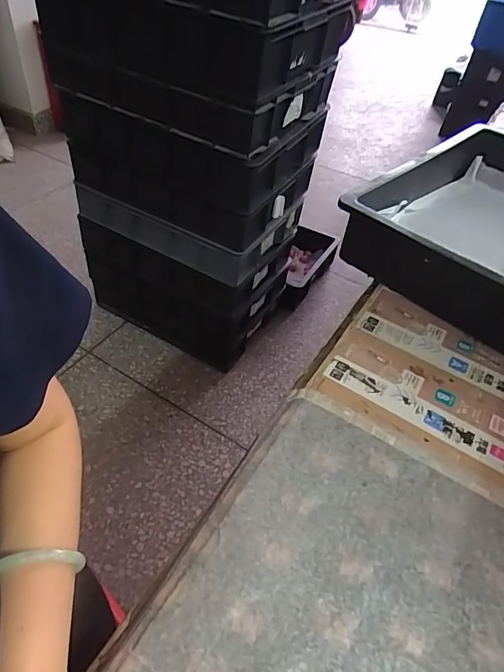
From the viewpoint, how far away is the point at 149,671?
0.897 feet

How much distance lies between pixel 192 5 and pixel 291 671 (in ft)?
3.397

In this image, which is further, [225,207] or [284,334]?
[284,334]

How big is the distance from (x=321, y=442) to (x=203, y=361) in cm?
113.2

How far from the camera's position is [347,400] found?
0.460 meters

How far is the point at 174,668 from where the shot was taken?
0.910ft

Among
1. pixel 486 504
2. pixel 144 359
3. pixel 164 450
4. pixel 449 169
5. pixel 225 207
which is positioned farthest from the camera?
pixel 144 359

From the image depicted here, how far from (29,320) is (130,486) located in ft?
3.263

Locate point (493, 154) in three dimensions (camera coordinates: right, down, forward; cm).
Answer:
(43.6, -33.1, 85.0)

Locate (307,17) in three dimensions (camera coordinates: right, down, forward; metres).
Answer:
(0.108, -0.648, 0.913)

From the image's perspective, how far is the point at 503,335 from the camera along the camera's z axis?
54.1cm

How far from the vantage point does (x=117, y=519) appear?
1.072 m

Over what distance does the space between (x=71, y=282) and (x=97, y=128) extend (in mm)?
1051

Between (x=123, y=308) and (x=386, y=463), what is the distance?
4.428ft

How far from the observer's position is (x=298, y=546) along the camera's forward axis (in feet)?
1.138

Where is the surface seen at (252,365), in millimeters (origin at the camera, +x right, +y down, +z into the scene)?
(-5, 107, 1516)

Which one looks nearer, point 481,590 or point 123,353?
point 481,590

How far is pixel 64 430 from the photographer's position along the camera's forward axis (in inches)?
13.17

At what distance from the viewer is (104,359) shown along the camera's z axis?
4.836 ft

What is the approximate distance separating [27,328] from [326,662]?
0.302 m

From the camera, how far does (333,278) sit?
6.522ft

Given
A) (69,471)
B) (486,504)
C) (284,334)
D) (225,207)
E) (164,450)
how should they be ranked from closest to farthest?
(69,471) → (486,504) → (225,207) → (164,450) → (284,334)

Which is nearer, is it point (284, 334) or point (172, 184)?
point (172, 184)
